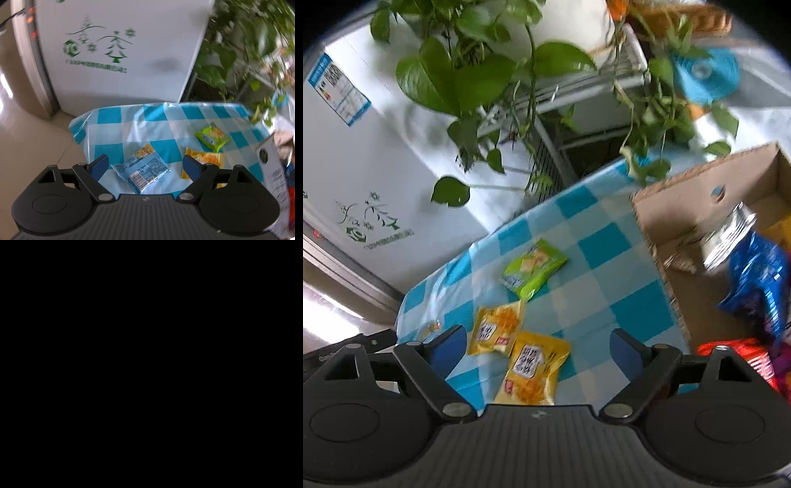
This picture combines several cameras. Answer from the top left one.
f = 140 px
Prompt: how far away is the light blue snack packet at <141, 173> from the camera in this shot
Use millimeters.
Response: 211 mm

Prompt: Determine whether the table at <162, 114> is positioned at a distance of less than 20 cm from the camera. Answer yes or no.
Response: no

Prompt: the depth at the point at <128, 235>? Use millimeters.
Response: 37 mm

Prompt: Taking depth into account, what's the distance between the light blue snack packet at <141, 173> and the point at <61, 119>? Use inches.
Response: 24 in

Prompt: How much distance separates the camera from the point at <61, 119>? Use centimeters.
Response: 61 cm

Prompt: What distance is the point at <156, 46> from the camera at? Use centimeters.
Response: 27 cm

